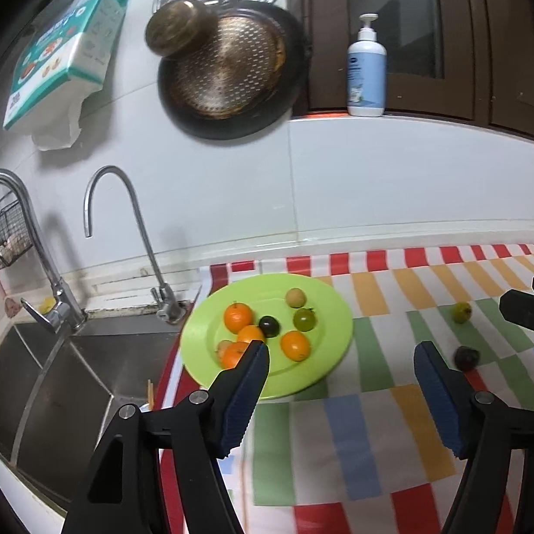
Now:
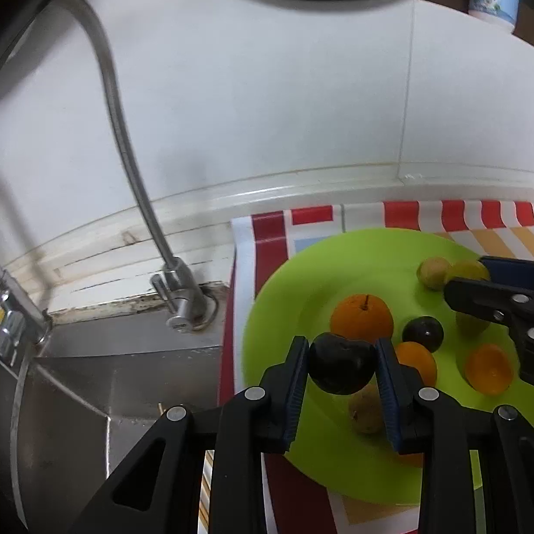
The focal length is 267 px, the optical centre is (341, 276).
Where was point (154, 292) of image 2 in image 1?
[155, 303]
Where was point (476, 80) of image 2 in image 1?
[344, 164]
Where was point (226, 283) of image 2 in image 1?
[192, 302]
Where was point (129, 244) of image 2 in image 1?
[144, 276]
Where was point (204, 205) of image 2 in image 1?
[185, 258]
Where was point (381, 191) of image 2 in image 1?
[285, 251]
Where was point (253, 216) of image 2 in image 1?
[211, 266]
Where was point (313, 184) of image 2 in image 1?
[244, 247]
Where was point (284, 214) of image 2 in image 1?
[227, 265]
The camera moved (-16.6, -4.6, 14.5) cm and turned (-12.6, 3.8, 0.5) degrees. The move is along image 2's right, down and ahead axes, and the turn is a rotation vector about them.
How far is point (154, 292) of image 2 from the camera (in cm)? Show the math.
Match in image 1: (155, 303)
Lens distortion: too large to triangulate
Estimated depth ≈ 21.6 cm
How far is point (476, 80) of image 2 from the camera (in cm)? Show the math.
Match in image 1: (344, 164)
Lens distortion: too large to triangulate
Estimated depth ≈ 19.9 cm
